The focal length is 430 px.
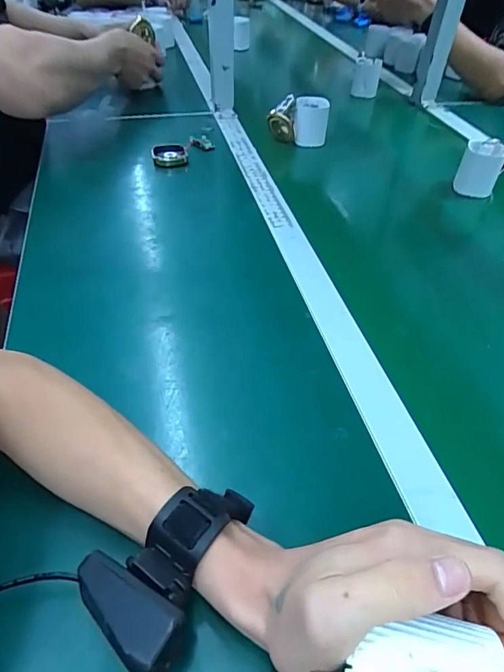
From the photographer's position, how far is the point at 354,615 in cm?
16.4

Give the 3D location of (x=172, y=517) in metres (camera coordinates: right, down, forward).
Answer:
(-0.044, 0.102, 0.238)

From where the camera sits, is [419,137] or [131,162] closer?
[131,162]

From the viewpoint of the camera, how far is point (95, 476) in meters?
0.26

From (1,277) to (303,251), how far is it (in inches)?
26.19

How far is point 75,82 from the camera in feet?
2.12

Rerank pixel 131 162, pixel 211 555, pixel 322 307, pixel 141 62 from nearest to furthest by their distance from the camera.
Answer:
pixel 211 555 < pixel 322 307 < pixel 131 162 < pixel 141 62

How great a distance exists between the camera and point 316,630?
6.47 inches

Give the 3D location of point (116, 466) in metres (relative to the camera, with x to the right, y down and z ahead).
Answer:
(-0.080, 0.078, 0.255)

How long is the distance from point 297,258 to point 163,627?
0.40m

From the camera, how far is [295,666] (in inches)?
7.22

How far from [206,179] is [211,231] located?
13.9cm

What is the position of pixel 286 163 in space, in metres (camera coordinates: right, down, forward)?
(0.062, -0.310, 0.784)

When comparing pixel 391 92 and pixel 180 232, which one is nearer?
pixel 180 232

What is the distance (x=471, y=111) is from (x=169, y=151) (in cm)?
66.3

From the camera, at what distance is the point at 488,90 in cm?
91.0

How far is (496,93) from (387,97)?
0.720 feet

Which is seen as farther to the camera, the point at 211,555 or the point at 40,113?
the point at 40,113

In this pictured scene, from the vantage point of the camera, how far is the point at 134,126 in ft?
2.64

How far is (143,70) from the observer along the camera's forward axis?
824mm

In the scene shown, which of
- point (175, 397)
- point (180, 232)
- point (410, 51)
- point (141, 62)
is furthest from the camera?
point (410, 51)

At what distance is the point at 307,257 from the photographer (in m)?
0.51

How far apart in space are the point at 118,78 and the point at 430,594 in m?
0.93
